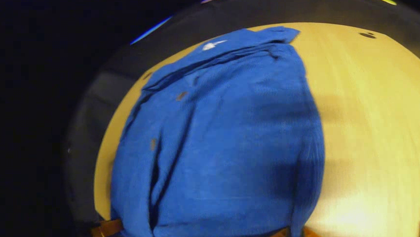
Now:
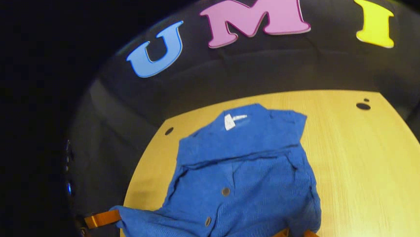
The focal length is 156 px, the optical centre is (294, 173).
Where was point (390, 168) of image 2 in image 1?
[409, 83]
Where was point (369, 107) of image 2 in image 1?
[374, 37]
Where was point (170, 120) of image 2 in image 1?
[151, 69]
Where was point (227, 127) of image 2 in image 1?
[205, 49]
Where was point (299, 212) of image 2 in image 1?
[281, 106]
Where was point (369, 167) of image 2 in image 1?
[383, 75]
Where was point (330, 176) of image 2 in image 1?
[330, 73]
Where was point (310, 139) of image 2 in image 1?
[304, 45]
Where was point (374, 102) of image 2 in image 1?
[381, 37]
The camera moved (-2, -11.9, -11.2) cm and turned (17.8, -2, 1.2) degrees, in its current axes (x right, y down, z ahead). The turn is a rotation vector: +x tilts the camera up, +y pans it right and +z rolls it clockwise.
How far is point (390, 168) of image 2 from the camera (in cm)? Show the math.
Match in image 1: (409, 83)
Lens distortion: too large to triangulate
Depth by eye ≈ 34.2 cm
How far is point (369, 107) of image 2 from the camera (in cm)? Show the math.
Match in image 1: (374, 37)
Lens distortion: too large to triangulate
Depth by eye ≈ 49.5 cm
